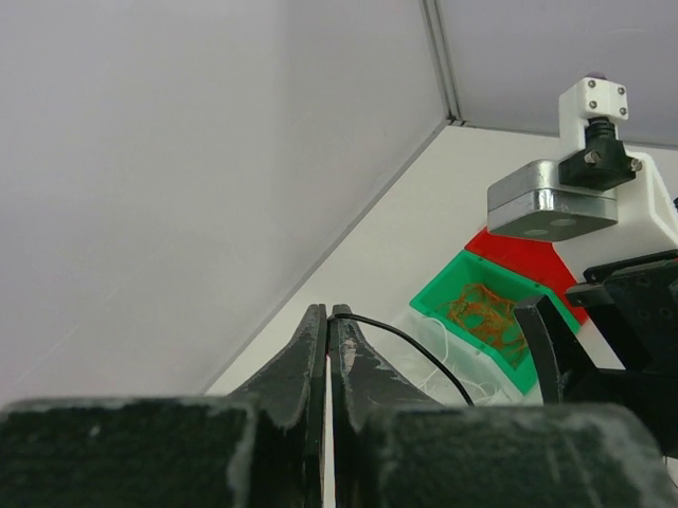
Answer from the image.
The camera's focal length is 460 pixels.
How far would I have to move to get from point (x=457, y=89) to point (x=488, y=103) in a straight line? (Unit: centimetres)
8.1 cm
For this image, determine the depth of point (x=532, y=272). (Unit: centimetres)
68.3 cm
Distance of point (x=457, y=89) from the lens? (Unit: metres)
1.053 m
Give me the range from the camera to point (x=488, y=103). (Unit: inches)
40.4 in
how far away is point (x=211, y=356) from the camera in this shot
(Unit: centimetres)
78.3 cm
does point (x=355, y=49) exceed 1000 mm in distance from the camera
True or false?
false
